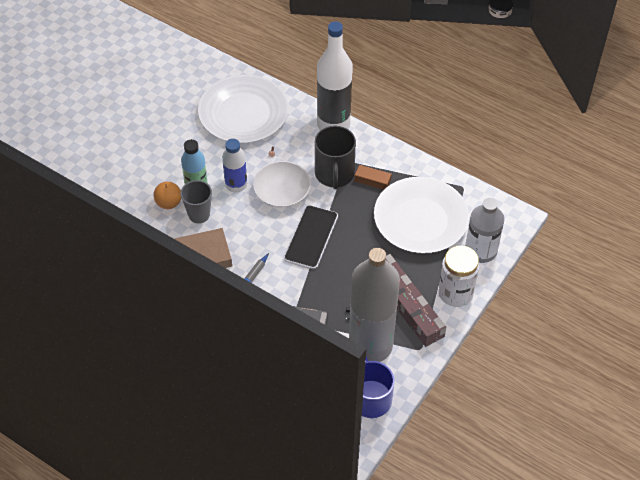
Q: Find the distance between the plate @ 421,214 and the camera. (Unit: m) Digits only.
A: 2.52
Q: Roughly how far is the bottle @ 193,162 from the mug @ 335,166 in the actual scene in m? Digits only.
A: 0.30
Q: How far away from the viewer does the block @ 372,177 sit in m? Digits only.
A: 2.55
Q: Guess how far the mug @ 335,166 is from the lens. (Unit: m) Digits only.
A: 2.48
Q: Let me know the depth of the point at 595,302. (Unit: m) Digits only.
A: 3.51
